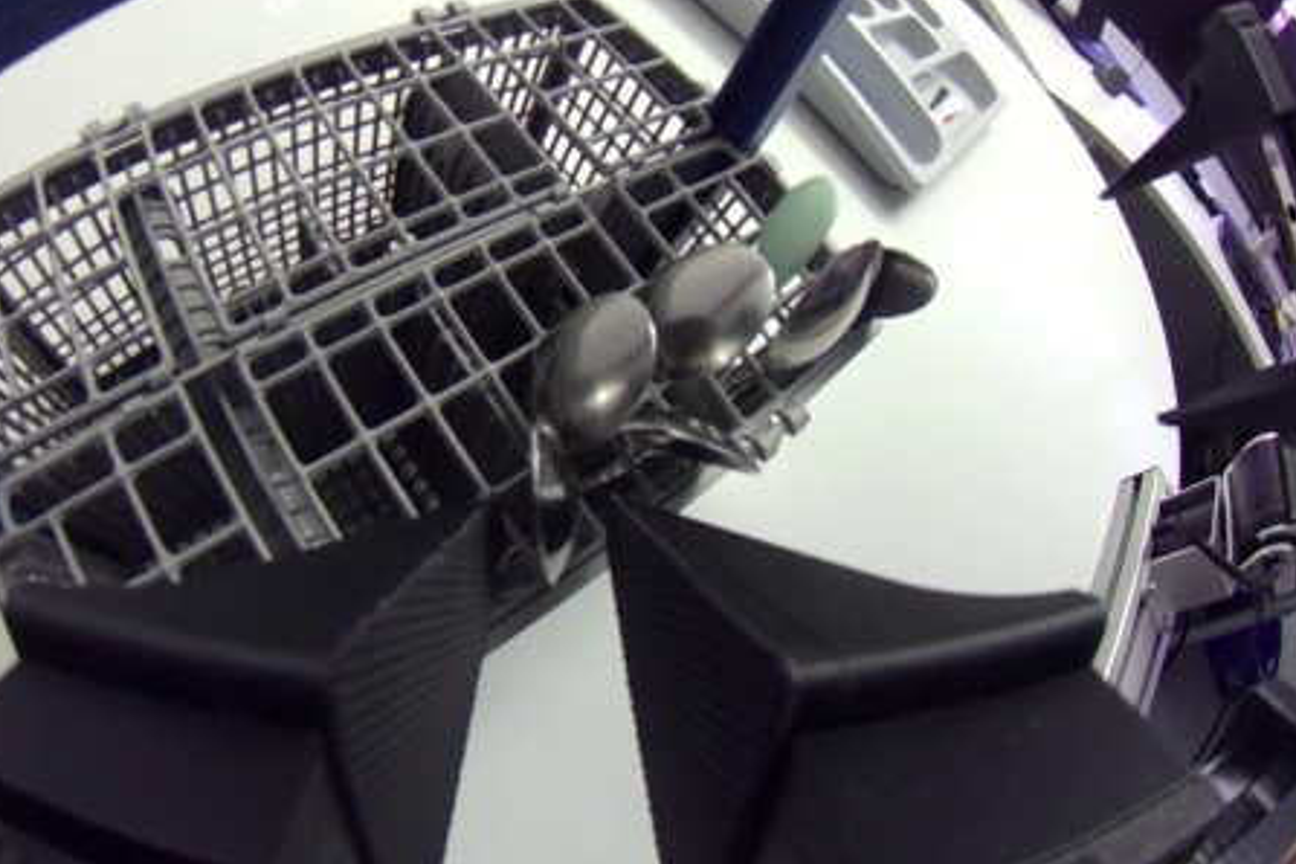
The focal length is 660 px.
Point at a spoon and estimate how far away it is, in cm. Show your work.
Location: (595, 369)
Edge pixels: (597, 300), (597, 445)
Apparent size = 445 - 300 = 145 px
True size ~ 2.6 cm
Depth = focal length * true size / apparent size = 660 * 2.6 / 145 = 11.8 cm
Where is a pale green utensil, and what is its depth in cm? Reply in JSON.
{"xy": [807, 216], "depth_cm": 14.8}
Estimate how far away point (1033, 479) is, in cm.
33.3
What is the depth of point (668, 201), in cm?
16.8
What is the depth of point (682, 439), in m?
0.13
